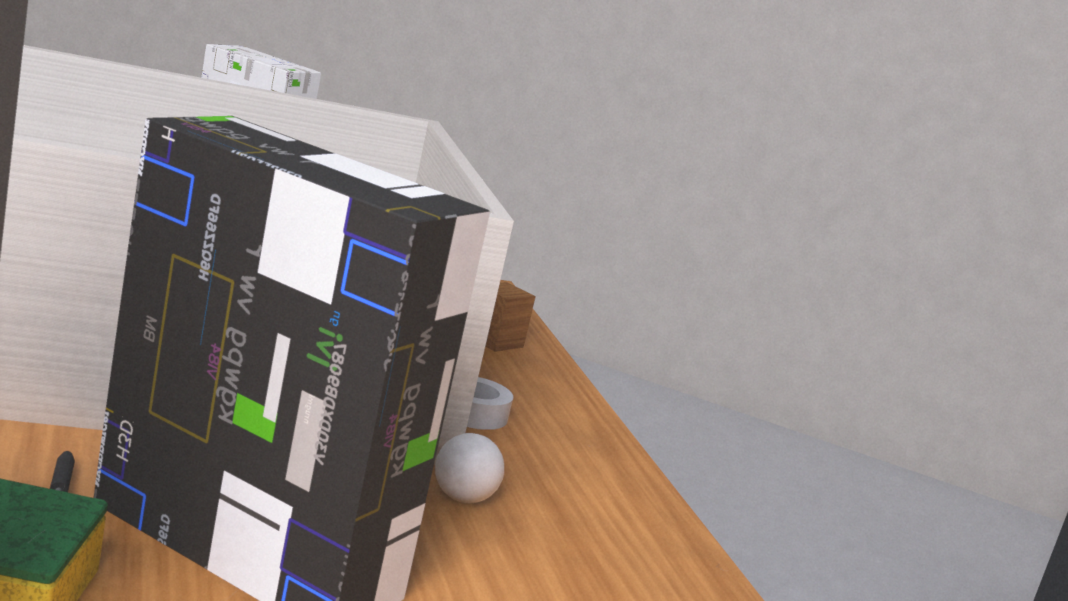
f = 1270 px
(1) Distance of the point at (65, 409) from the lens? (in centimetres)
Solution: roughly 75.8 centimeters
(2) Please estimate how far the point at (422, 402) lies from the box at (283, 358). (in centimetres)
Solution: roughly 6.9 centimeters
(3) From where this photo was taken, how far away is the box at (283, 358)? (in centimetres)
Solution: roughly 60.0 centimeters
(4) need distance the block at (509, 318) to the plug at (62, 472)
(in centimetres)
Solution: roughly 44.6 centimeters
(5) Between the point at (678, 126) and the ball at (469, 467), how far is it? (in centimetres)
Solution: roughly 291.2 centimeters
(6) Distance of the point at (422, 402) from the lens? (in centimetres)
Solution: roughly 60.8 centimeters
